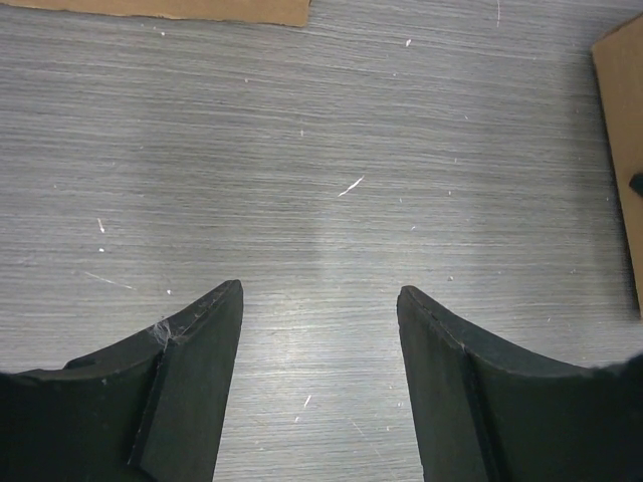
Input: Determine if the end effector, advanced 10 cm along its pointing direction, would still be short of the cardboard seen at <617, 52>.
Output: Yes.
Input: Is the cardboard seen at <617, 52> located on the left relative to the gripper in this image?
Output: No.
